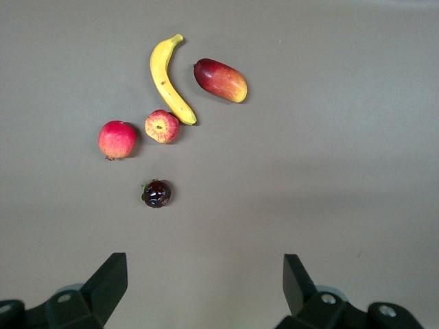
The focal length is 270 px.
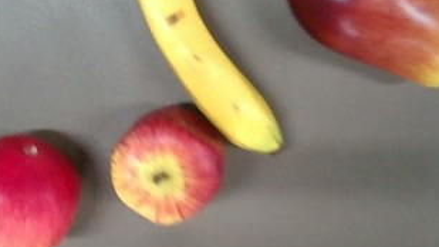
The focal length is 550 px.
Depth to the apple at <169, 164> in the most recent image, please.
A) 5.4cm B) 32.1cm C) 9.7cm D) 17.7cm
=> B
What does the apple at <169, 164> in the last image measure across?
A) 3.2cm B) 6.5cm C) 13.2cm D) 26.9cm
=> B
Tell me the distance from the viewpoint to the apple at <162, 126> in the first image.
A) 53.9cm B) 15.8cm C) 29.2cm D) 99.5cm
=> A
